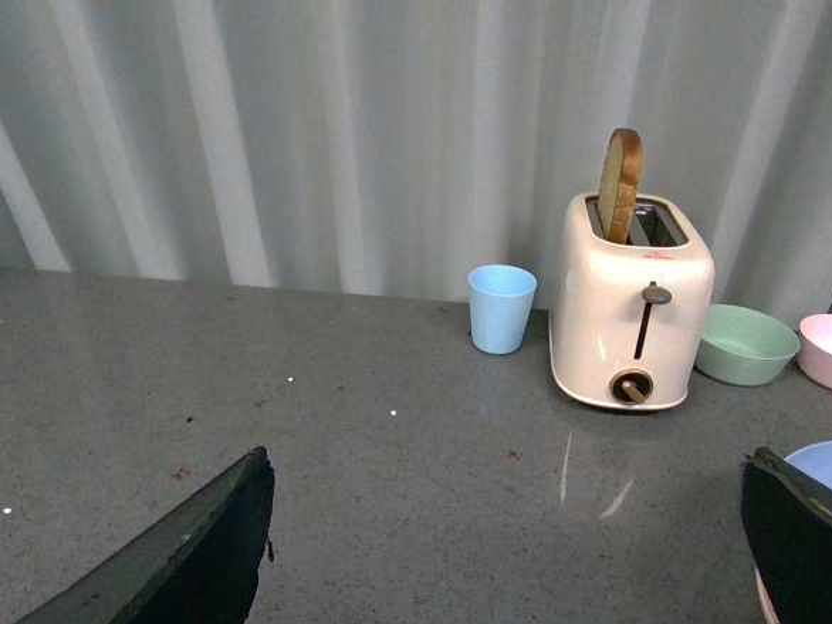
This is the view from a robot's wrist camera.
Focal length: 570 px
After a 20 centimetres push forward along its pointing axis, is the end effector still shy of the cream toaster? (Y/N)
Answer: Y
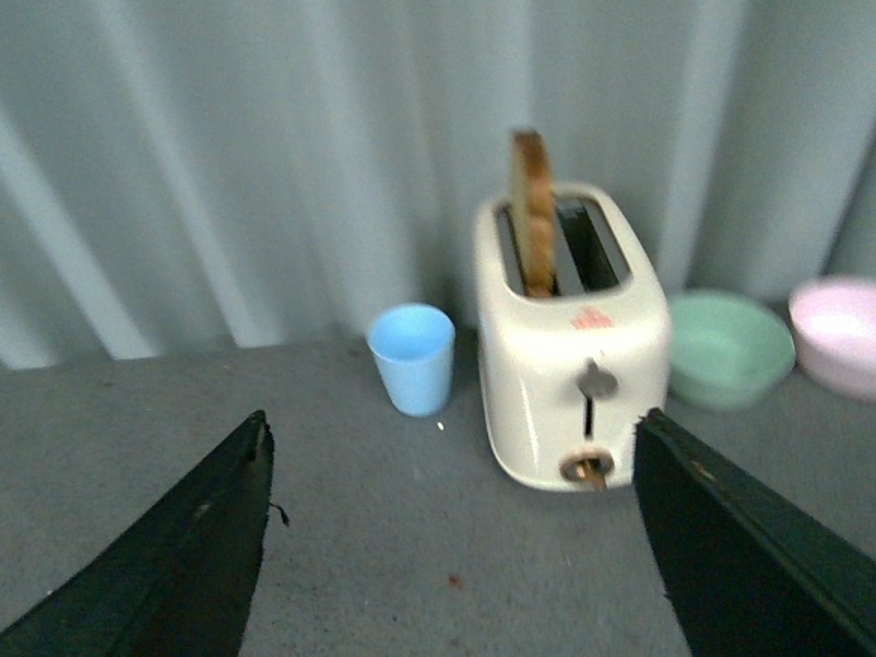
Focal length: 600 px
After a 30 centimetres push forward along its pointing axis, is the end effector still shy of the cream toaster? (Y/N)
Answer: N
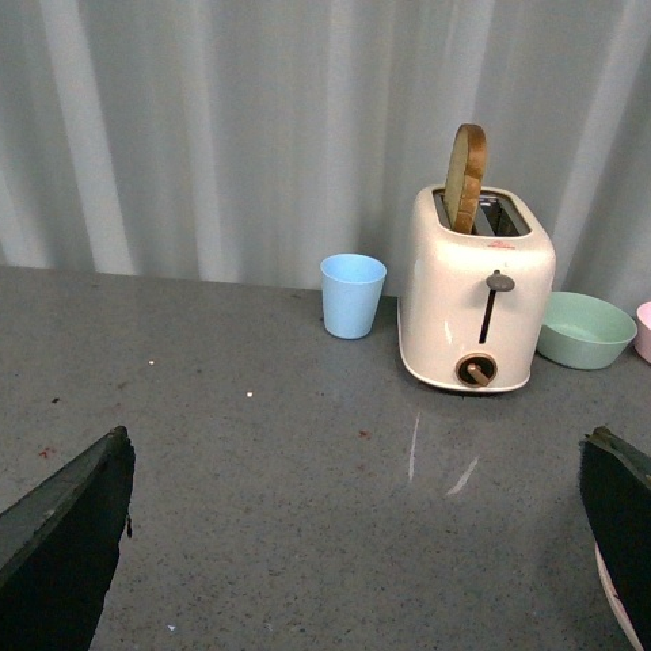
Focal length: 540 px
After a 10 centimetres push forward along its pointing axis, is the end effector still shy of the cream toaster? (Y/N)
Answer: Y
